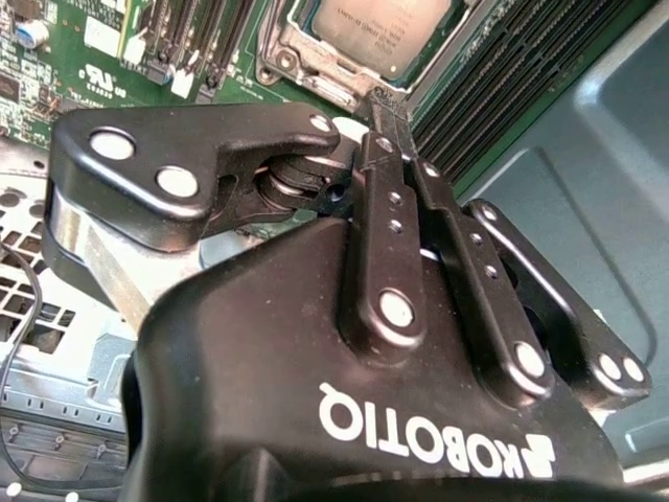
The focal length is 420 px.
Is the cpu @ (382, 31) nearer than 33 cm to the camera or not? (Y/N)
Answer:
Y
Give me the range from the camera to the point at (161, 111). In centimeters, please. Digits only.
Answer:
7.9
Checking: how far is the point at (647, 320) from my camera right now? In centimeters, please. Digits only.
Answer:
12.2
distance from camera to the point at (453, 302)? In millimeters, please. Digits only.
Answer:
80
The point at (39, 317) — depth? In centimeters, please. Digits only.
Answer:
22.2
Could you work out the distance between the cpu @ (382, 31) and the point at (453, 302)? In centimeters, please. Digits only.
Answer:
12.5
